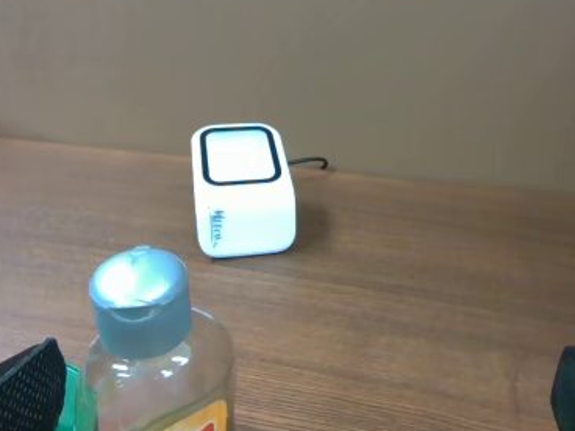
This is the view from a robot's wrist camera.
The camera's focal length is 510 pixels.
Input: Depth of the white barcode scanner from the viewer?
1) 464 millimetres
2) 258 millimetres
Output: 1)
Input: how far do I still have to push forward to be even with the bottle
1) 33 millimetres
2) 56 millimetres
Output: 2)
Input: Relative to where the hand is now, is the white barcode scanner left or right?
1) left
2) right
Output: 1)
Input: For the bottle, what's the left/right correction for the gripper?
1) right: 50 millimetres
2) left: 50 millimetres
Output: 2)
